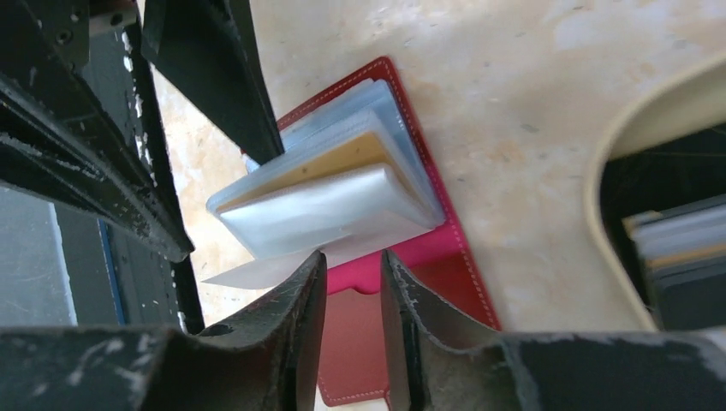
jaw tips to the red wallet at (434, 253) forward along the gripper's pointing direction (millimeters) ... 18
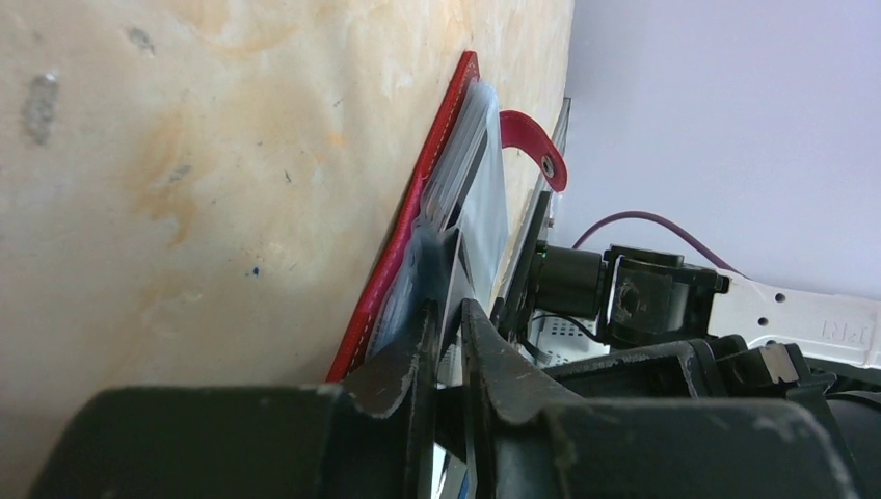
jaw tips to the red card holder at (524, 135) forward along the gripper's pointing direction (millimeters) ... 84
